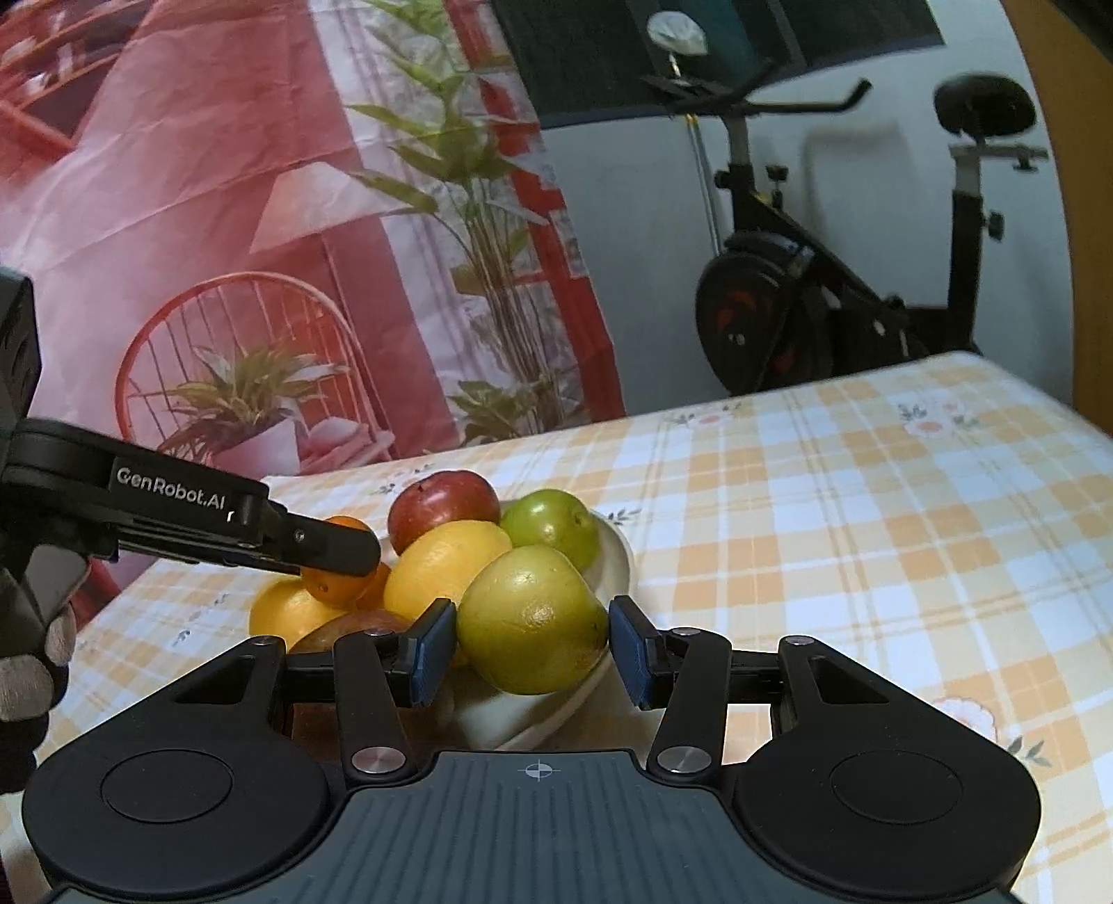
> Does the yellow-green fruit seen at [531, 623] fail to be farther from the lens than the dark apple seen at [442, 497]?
yes
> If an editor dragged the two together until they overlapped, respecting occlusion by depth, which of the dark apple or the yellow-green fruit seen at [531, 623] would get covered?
the dark apple
